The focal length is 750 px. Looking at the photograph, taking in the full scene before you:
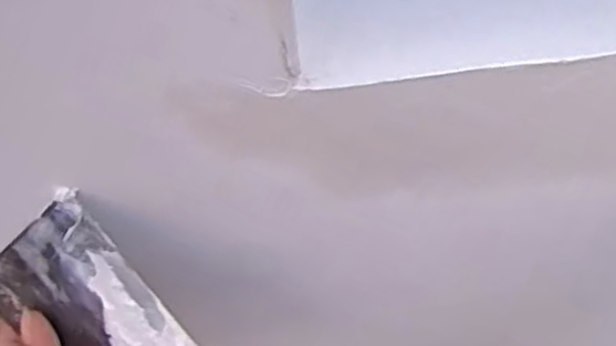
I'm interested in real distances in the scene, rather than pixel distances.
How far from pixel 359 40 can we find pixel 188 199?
12.1cm

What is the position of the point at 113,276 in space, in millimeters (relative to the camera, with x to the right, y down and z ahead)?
(-96, 52, 378)

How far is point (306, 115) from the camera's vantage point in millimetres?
343

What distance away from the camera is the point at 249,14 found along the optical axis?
0.923 ft

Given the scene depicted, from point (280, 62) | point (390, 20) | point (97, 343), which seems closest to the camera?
point (280, 62)

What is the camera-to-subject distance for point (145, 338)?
0.393 m

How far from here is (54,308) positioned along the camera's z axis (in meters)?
0.407

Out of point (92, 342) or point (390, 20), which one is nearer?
point (390, 20)

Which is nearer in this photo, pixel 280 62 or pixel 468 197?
pixel 280 62

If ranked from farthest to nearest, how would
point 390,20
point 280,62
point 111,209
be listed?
1. point 111,209
2. point 390,20
3. point 280,62

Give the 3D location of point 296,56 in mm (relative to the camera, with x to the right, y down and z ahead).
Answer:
(-4, -47, 308)

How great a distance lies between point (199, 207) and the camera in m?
0.391

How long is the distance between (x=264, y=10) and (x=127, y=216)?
15.2cm

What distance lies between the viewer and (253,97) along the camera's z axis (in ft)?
1.060

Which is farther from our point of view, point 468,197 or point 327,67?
point 468,197

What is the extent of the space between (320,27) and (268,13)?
5.5cm

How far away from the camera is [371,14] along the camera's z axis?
34.4 cm

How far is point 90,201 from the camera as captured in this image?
0.369 m

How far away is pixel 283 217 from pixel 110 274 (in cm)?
9.6

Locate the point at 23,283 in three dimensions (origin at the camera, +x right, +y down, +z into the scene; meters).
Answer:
(-0.147, 0.058, 0.399)

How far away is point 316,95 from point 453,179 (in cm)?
10.3

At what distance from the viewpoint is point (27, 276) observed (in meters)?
0.396
